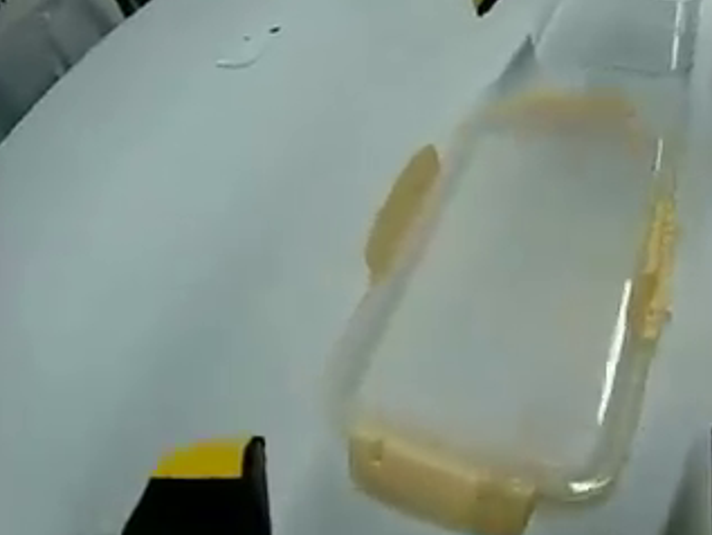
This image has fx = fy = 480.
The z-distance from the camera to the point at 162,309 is 25.4 cm.
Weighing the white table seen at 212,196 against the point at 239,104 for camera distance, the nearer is the white table seen at 212,196.
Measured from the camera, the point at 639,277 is 16.0 cm away.
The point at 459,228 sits 20.7 cm from the camera.
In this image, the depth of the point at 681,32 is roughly 23.0 cm.
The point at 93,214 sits 35.3 cm from the camera.
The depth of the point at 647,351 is 14.4 cm.
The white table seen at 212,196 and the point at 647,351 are 25.7 cm apart.
